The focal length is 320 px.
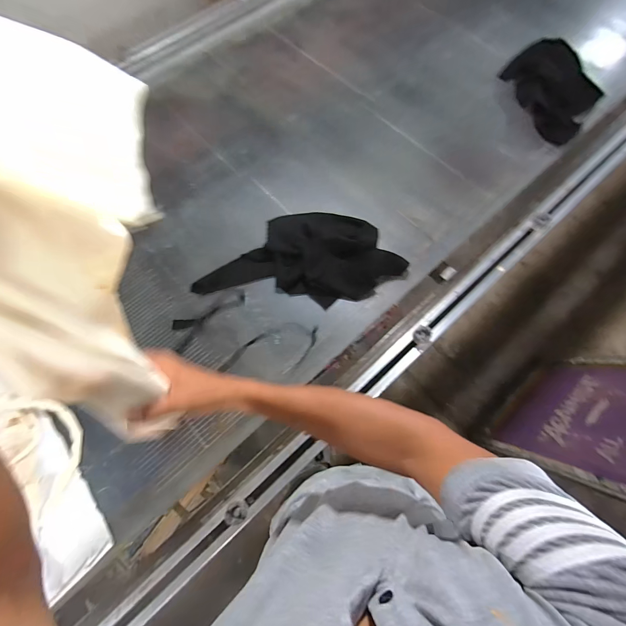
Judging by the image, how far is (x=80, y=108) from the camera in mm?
233

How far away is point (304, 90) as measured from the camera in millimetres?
993

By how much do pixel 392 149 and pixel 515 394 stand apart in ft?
3.584

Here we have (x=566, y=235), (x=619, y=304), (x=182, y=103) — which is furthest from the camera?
(x=619, y=304)

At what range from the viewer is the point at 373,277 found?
0.771m

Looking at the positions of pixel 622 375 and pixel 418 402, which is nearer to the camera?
pixel 622 375

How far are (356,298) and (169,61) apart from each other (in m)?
1.016

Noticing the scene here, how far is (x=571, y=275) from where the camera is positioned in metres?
1.439

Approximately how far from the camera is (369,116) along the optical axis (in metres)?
0.953

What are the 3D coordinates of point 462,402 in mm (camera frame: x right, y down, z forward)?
(668, 400, 1436)

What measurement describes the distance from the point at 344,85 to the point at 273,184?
1.347ft

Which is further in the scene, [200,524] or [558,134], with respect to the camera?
[558,134]

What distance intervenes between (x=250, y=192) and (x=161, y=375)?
625 mm

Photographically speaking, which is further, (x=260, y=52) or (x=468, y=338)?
(x=468, y=338)

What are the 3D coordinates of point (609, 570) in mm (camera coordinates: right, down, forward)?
(172, 149, 186)

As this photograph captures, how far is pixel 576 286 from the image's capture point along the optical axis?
142.0 cm

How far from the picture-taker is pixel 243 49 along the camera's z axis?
106.7cm

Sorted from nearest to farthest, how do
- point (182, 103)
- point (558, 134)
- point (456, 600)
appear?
point (456, 600)
point (558, 134)
point (182, 103)

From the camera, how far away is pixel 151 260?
31.59 inches

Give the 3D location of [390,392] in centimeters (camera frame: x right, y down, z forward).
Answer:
(34.5, 35.3, 142.9)

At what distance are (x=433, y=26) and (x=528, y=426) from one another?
1.416 metres

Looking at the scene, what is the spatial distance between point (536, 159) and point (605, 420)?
78.3cm

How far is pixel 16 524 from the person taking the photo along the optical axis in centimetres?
27.8
